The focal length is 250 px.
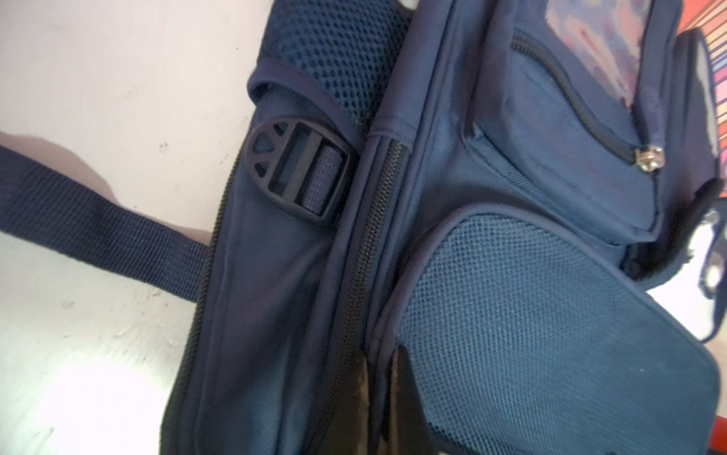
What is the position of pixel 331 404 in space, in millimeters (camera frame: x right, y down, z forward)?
(-11, 58, 87)

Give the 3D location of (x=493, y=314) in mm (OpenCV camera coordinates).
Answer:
(57, 37, 112)

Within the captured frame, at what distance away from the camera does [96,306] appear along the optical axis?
102 millimetres

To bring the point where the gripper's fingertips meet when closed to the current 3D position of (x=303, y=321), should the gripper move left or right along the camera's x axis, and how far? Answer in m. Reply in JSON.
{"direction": "left", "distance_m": 0.024}

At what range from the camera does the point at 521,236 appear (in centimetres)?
11.1

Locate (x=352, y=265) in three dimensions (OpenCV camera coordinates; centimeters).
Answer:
(-0.4, 1.4, 9.4)

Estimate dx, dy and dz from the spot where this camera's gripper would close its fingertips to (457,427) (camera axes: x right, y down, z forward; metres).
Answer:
(0.038, 0.029, 0.010)

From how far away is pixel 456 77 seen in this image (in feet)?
0.351

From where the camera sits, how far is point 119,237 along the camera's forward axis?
105 millimetres

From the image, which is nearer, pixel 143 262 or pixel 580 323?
pixel 143 262

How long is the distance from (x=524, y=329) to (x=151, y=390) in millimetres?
167

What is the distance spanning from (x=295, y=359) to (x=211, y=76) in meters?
0.129

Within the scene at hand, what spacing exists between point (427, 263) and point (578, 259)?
0.265 ft

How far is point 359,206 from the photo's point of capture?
96 millimetres

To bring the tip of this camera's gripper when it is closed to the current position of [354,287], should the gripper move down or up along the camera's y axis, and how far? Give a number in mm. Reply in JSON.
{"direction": "up", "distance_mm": 29}

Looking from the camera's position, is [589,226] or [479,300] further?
[589,226]

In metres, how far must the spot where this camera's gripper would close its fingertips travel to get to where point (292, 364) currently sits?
0.028

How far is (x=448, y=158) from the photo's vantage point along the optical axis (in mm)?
108

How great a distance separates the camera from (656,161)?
150 millimetres

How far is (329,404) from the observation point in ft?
0.287

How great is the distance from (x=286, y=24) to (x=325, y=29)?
0.015 meters

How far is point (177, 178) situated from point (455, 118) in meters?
0.127

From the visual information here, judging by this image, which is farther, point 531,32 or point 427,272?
point 531,32

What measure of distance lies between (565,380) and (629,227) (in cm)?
8.7

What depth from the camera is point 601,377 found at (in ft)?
0.461
